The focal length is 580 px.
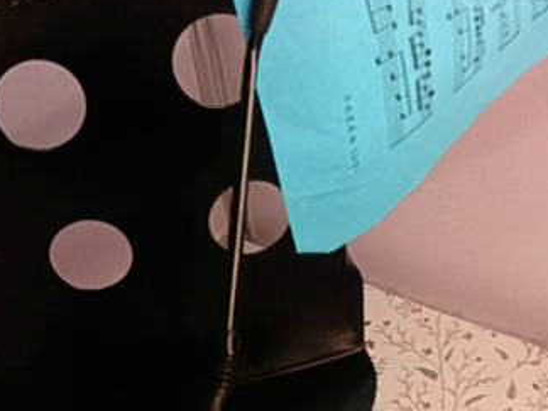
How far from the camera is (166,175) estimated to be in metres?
0.13

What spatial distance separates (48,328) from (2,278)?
0.02 m

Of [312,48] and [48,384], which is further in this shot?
[48,384]

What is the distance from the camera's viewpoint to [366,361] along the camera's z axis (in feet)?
0.57

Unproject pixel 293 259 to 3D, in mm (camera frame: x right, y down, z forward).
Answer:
(5, 14, 152)

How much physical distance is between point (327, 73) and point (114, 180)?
57mm

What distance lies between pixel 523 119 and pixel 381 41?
55.6 centimetres

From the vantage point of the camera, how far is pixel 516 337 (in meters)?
0.73

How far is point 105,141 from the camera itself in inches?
4.96

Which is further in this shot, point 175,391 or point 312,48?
point 175,391

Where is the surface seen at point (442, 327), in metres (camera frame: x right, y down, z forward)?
(0.232, 0.163, 0.756)

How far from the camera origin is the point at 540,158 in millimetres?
638

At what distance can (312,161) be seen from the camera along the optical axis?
14.2cm

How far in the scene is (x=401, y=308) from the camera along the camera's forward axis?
0.80 metres

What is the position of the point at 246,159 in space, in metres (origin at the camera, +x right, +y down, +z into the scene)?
(-0.006, -0.010, 0.132)

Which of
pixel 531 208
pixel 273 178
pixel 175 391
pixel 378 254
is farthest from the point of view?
pixel 378 254

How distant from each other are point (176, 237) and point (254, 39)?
5.3 cm

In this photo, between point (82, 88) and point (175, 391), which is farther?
point (175, 391)

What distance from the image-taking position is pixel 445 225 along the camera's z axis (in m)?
0.77

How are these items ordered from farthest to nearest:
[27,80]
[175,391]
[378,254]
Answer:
[378,254]
[175,391]
[27,80]

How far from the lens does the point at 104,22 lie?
11.3 cm

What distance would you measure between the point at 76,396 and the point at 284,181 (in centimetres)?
9.2
